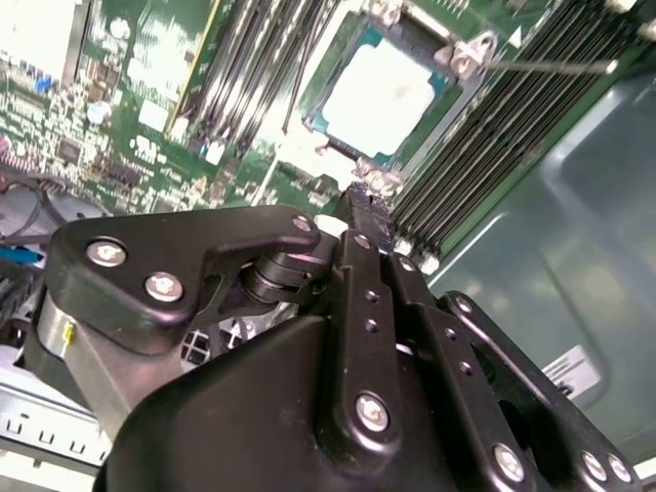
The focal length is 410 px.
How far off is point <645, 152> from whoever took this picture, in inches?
6.4 in

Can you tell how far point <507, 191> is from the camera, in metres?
0.224 m

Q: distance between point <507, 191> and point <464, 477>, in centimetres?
19.0 cm

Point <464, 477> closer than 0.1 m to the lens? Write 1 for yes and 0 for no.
1

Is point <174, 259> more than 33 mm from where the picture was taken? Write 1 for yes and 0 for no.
1

